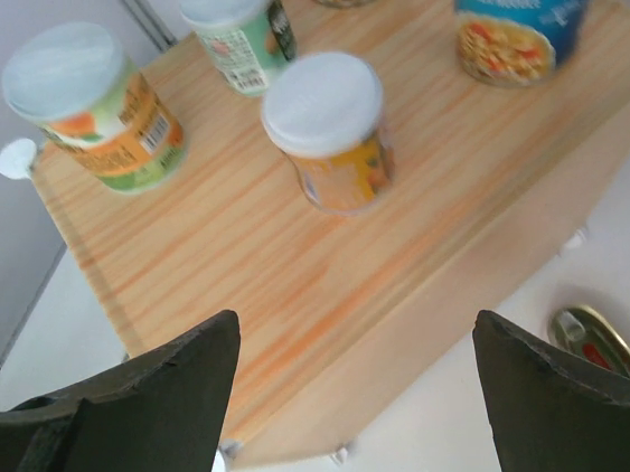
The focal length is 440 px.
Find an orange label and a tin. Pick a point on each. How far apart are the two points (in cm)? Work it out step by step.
Orange label: at (341, 183), depth ≈ 25.1 cm
Tin: at (513, 41), depth ≈ 26.2 cm
Gap in the image plane ≈ 13.6 cm
Depth gap = 26.2 − 25.1 = 1.1 cm
Distance = √(gap in the image plane² + depth gap²) = √(13.6² + 1.1²) = 13.6 cm
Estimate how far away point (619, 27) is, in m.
0.293
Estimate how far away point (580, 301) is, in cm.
53.7
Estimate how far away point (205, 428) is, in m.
0.116
